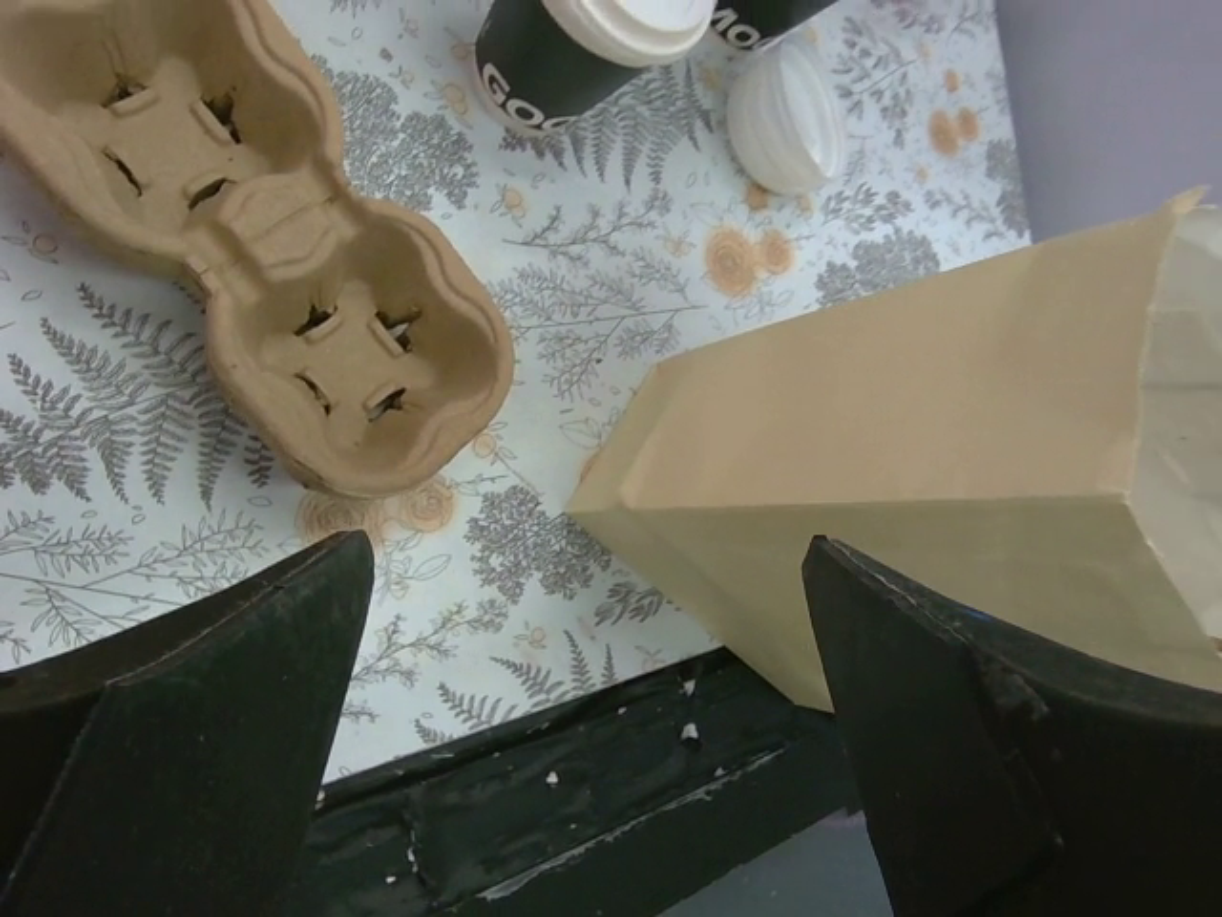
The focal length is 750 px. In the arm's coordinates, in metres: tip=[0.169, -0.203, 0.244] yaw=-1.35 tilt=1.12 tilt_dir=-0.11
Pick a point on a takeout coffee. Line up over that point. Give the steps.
Takeout coffee: at (554, 58)
Spot straight below the gripper: (315, 561)
Gap right in the image: about 0.070 m
Gap up in the image: about 0.225 m
Image right, in the arm's axes = (cos(yaw), sin(yaw)) = (cos(-1.35), sin(-1.35)) = (0.219, -0.976)
Image up, in the arm's axes = (-sin(yaw), cos(yaw)) = (0.976, 0.219)
Move = gap right * image right + gap up * image up = 0.070 * (0.219, -0.976) + 0.225 * (0.976, 0.219) = (0.235, -0.019) m
Goal = tip + move = (0.169, -0.203) + (0.235, -0.019) = (0.404, -0.222) m
Distance to move = sqrt(0.235^2 + (-0.019)^2) = 0.236 m
Lined up to begin with (within 0.02 m)? 0.236 >= 0.02, so no
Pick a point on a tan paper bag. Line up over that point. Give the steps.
Tan paper bag: at (999, 425)
Spot straight below the gripper: (315, 561)
Gap right in the image: about 0.130 m
Gap up in the image: about 0.039 m
Image right, in the arm's axes = (cos(yaw), sin(yaw)) = (cos(-1.35), sin(-1.35)) = (0.219, -0.976)
Image up, in the arm's axes = (-sin(yaw), cos(yaw)) = (0.976, 0.219)
Move = gap right * image right + gap up * image up = 0.130 * (0.219, -0.976) + 0.039 * (0.976, 0.219) = (0.067, -0.118) m
Goal = tip + move = (0.169, -0.203) + (0.067, -0.118) = (0.236, -0.321) m
Distance to move = sqrt(0.067^2 + (-0.118)^2) = 0.136 m
Lined up to begin with (within 0.02 m)? 0.136 >= 0.02, so no
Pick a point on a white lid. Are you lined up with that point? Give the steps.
White lid: at (787, 123)
Spot straight below the gripper: (315, 561)
Gap right in the image: about 0.239 m
Gap up in the image: about 0.261 m
Image right, in the arm's axes = (cos(yaw), sin(yaw)) = (cos(-1.35), sin(-1.35)) = (0.219, -0.976)
Image up, in the arm's axes = (-sin(yaw), cos(yaw)) = (0.976, 0.219)
Move = gap right * image right + gap up * image up = 0.239 * (0.219, -0.976) + 0.261 * (0.976, 0.219) = (0.307, -0.176) m
Goal = tip + move = (0.169, -0.203) + (0.307, -0.176) = (0.476, -0.379) m
Distance to move = sqrt(0.307^2 + (-0.176)^2) = 0.354 m
Lined up (within 0.02 m)? 0.354 >= 0.02, so no
